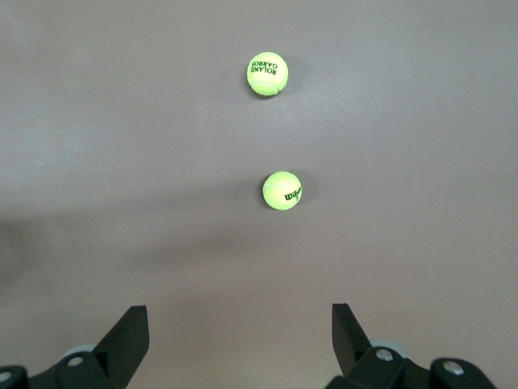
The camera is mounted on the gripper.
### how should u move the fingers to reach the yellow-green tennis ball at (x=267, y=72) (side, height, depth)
Right by 0.024 meters, then up by 0.213 meters, then forward by 0.352 meters.

